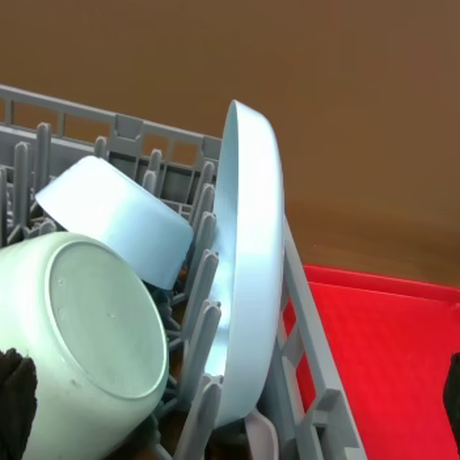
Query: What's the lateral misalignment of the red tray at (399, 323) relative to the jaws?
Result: right: 16.3 centimetres
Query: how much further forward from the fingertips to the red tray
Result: approx. 27.7 centimetres
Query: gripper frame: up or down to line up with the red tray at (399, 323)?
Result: down
